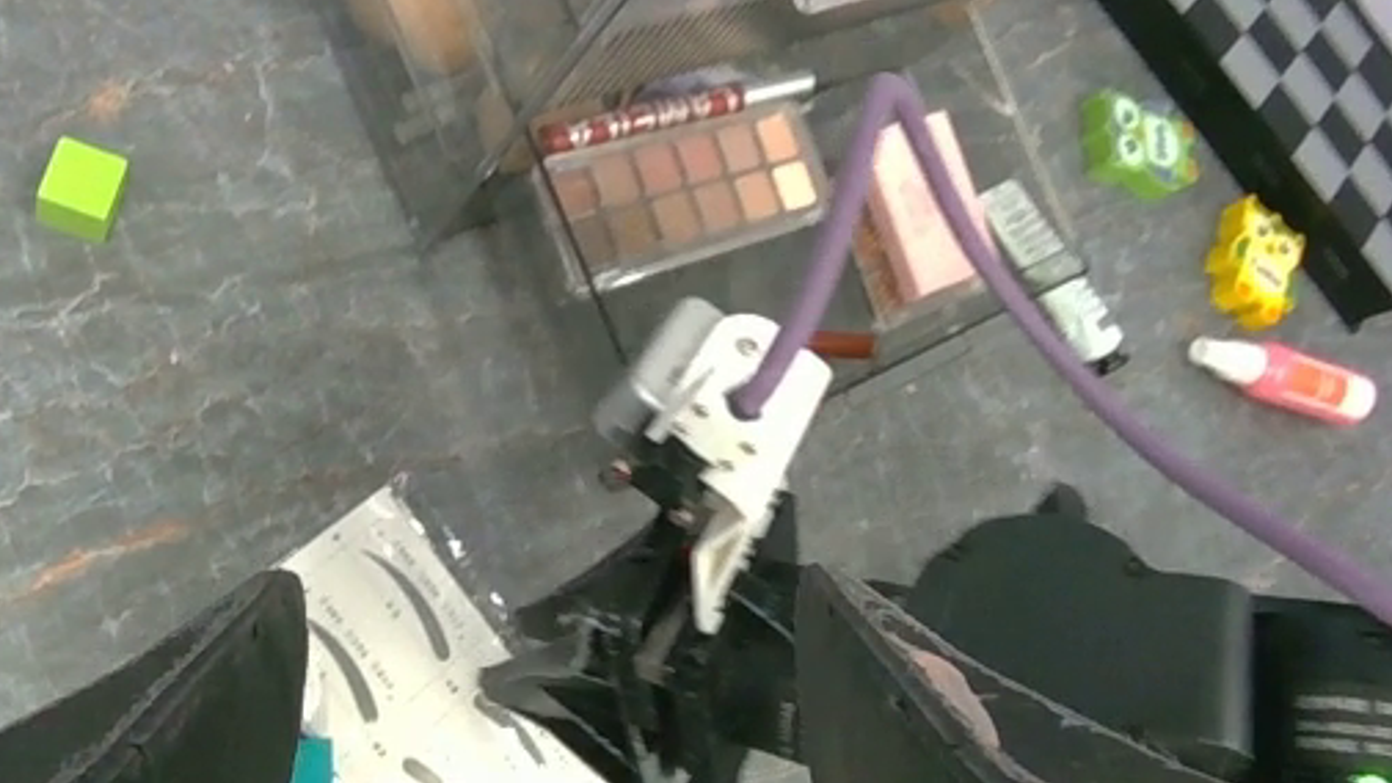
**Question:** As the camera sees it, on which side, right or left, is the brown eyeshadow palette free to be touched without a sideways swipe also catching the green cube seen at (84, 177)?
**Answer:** Right.

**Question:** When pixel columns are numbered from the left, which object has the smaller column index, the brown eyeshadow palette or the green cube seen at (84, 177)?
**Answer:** The green cube.

